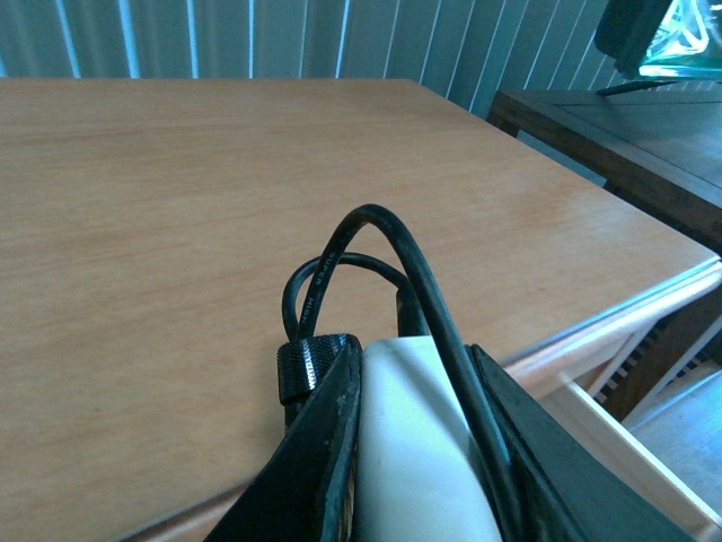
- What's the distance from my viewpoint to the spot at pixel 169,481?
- 145 mm
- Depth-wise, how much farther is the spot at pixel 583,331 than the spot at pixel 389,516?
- 168 mm
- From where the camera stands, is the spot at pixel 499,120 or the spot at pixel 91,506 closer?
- the spot at pixel 91,506
